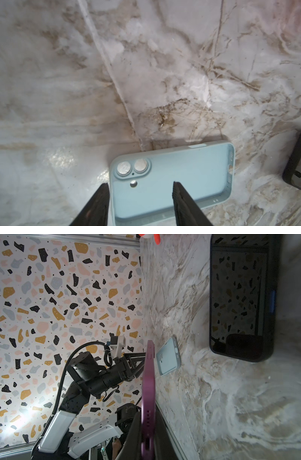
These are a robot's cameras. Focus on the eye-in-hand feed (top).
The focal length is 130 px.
Input: please estimate depth for the case at pixel (188, 176)
[a] 9.6 in [b] 6.1 in [c] 15.3 in [d] 3.8 in
Output: [b]
Input: please estimate depth for pixel (168, 69)
[a] 3.0 in [b] 5.3 in [c] 1.7 in
Output: [b]
Input: please estimate depth for pixel (225, 165)
[a] 11.2 in [b] 18.7 in [c] 4.1 in [d] 6.8 in
Output: [d]
Input: please estimate depth for pixel (222, 202)
[a] 7.0 in [b] 14.6 in
Output: [a]
